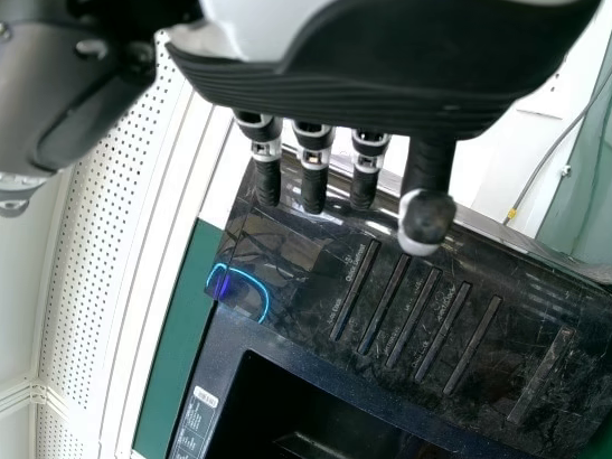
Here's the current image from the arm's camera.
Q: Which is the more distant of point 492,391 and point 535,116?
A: point 535,116
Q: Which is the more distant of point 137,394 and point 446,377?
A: point 137,394
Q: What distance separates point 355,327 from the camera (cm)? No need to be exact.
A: 23 cm
